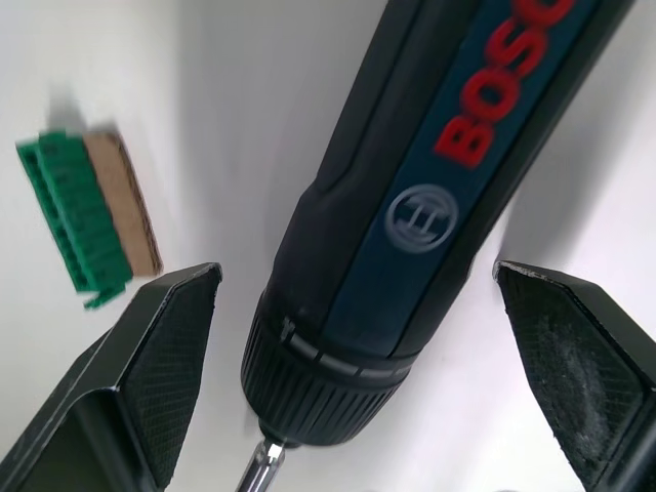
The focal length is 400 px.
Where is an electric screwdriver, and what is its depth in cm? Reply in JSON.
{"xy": [465, 84], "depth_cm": 6.6}
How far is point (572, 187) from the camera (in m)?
0.092
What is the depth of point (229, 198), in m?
0.113
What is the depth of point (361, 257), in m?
0.077
